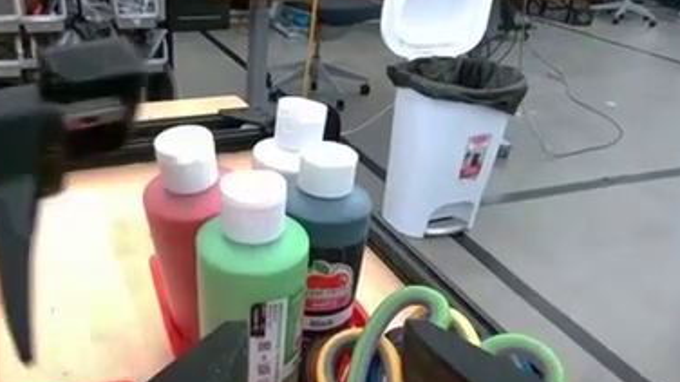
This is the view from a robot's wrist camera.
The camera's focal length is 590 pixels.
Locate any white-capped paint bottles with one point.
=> (x=250, y=283)
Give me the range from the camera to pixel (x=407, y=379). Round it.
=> 0.1 meters
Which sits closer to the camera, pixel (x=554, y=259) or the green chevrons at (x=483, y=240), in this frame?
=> Can't see any green chevrons
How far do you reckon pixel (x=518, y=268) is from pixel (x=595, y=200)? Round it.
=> 0.7 meters
